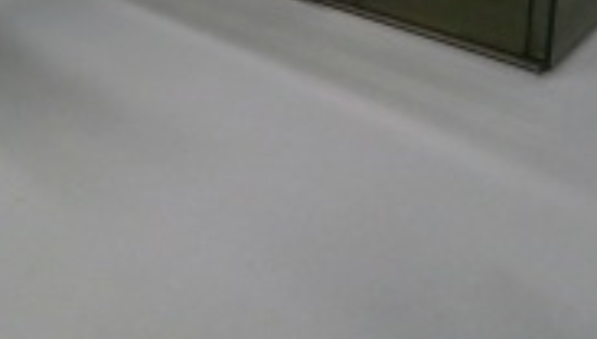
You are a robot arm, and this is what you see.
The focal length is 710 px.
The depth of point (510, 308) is 0.177 metres.
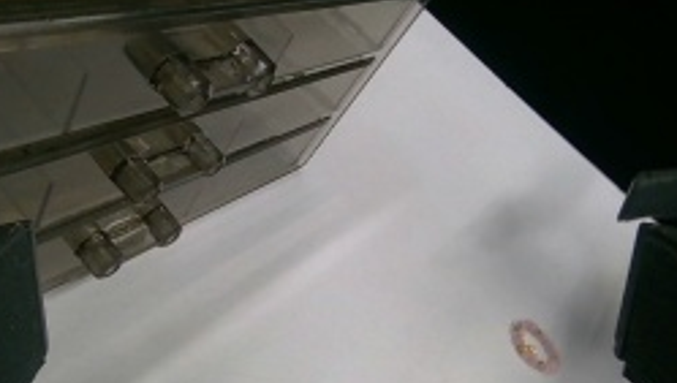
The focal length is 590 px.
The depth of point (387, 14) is 0.211 metres.
